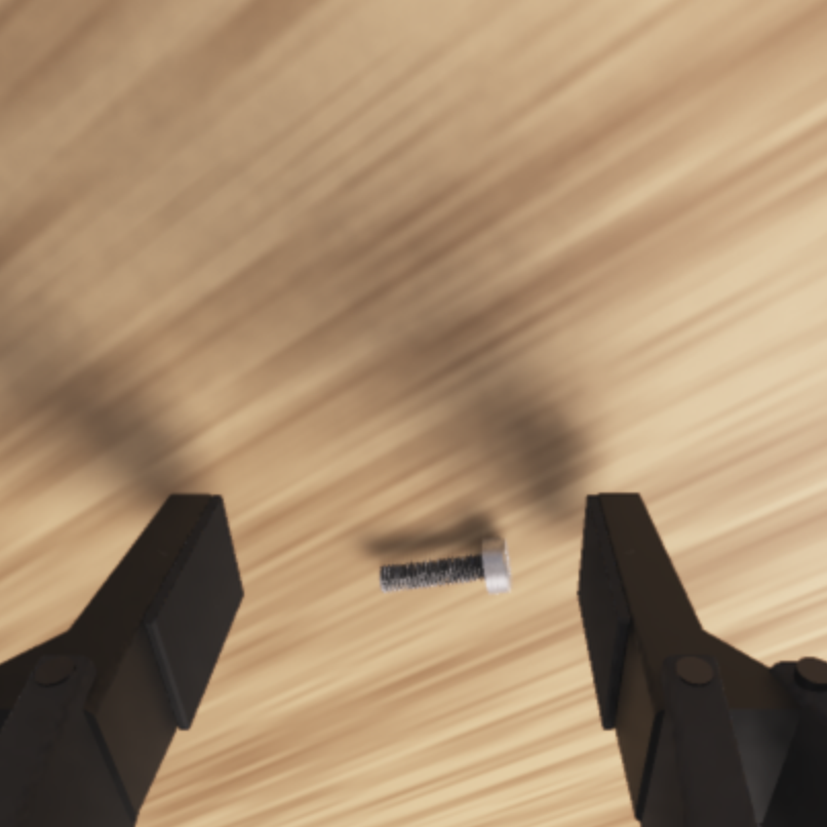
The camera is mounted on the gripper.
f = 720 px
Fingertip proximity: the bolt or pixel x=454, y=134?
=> bolt
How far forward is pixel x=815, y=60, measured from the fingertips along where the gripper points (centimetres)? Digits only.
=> 0.9
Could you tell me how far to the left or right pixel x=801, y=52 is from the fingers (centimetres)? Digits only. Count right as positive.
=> 5.8
